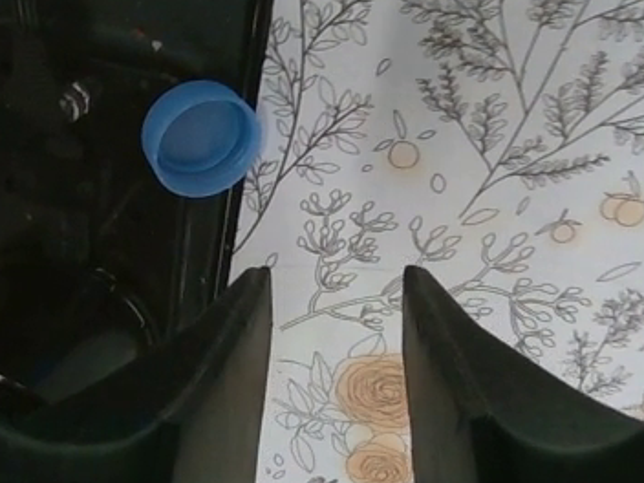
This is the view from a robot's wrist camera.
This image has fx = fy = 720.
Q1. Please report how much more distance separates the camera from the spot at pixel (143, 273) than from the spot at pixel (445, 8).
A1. 5.9 centimetres

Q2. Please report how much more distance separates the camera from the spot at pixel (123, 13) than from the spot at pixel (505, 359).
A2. 10.5 centimetres

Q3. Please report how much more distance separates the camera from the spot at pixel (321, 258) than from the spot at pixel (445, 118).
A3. 3.4 centimetres

